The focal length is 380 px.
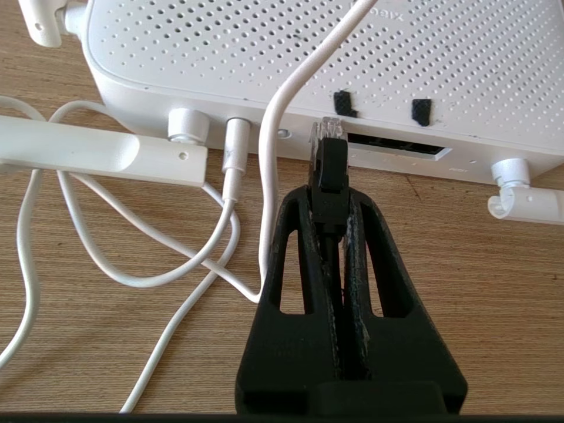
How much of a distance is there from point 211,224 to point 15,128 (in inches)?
3.12

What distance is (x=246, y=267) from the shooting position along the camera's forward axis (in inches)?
6.66

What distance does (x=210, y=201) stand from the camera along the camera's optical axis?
0.175 meters

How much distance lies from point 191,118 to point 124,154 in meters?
0.028

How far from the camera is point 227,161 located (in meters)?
0.150

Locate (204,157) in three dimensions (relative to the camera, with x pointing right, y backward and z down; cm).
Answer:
(-2.9, -14.6, -2.0)

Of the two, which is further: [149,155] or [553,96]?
[553,96]

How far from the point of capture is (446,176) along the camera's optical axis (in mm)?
202

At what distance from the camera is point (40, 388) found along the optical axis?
5.53 inches

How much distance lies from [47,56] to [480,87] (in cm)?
20.2

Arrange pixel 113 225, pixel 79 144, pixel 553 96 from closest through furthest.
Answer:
1. pixel 79 144
2. pixel 113 225
3. pixel 553 96

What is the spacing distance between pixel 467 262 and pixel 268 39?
0.145 metres

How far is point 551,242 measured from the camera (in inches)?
8.22

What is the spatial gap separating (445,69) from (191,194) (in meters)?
0.130

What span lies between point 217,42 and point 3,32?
108 mm

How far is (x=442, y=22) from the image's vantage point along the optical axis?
181mm

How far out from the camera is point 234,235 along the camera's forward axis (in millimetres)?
171

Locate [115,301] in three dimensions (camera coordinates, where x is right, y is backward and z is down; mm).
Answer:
(-67, -154, 36)

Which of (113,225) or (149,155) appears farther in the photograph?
(113,225)

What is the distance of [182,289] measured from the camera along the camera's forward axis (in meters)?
0.160

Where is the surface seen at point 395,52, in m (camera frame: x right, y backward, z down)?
(0.051, -0.169, -0.071)

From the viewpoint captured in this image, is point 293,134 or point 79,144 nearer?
point 79,144

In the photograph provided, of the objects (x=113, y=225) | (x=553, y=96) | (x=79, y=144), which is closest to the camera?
(x=79, y=144)
